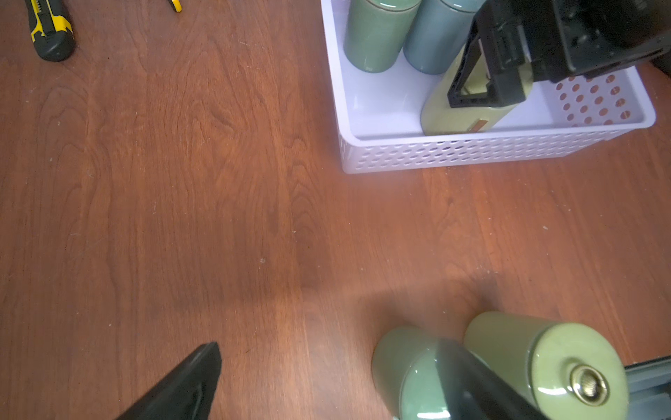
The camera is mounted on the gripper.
1. to get to the canister at [378, 19], which way does the gripper go and how far on each axis
(1) 5.2 cm left, then 15.0 cm up, then 25.7 cm forward (2) 5.2 cm right, then 15.0 cm up, then 25.7 cm forward (3) 5.2 cm left, then 15.0 cm down, then 25.7 cm forward (4) 5.2 cm right, then 15.0 cm down, then 25.7 cm forward
2
